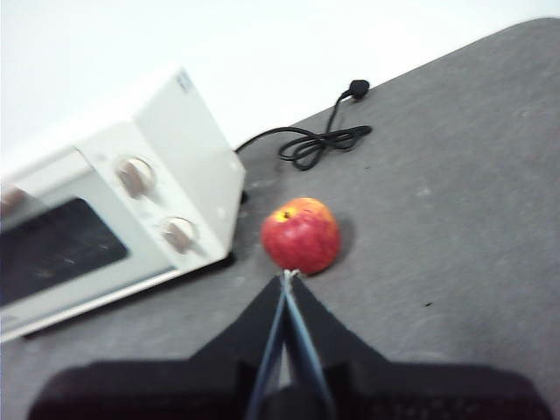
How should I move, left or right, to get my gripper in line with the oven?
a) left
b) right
a) left
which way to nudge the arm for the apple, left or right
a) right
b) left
a) right
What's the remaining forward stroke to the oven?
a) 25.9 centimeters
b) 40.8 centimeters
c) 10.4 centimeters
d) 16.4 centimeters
a) 25.9 centimeters
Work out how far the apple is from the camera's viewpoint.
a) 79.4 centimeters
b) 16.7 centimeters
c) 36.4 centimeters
c) 36.4 centimeters
